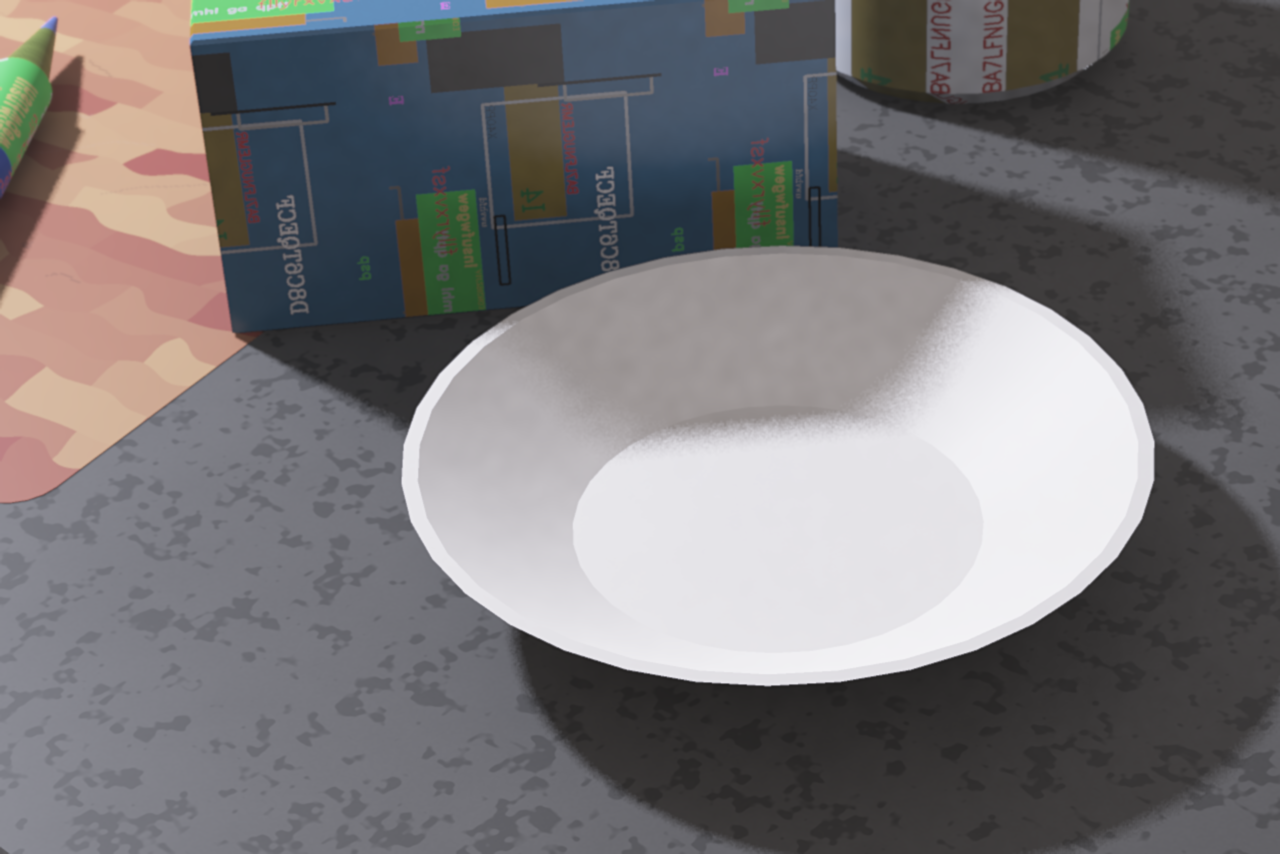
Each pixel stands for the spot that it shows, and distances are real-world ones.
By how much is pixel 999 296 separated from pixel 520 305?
0.362 ft

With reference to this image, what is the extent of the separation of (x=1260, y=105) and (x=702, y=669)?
0.884ft

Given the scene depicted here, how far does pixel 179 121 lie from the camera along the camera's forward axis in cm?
73.6

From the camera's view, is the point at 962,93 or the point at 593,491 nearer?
the point at 593,491

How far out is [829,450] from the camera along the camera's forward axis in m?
0.603

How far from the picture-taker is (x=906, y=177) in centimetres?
69.8

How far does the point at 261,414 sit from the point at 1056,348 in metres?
0.167

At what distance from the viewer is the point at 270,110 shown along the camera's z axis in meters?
0.624

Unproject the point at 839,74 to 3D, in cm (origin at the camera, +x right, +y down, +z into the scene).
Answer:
(4.9, -8.7, 73.8)

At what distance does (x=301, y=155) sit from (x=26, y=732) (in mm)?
146

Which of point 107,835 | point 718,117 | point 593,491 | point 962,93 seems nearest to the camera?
point 107,835

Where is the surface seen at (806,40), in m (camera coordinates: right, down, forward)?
(0.035, -0.081, 0.627)

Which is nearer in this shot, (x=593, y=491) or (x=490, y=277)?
(x=593, y=491)

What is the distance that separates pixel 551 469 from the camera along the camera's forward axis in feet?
1.952

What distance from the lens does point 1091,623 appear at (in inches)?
22.05

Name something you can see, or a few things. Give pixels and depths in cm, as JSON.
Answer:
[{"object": "plate", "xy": [778, 465], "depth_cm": 59.9}]

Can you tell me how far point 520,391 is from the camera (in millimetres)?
603

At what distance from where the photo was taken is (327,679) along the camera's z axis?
557mm
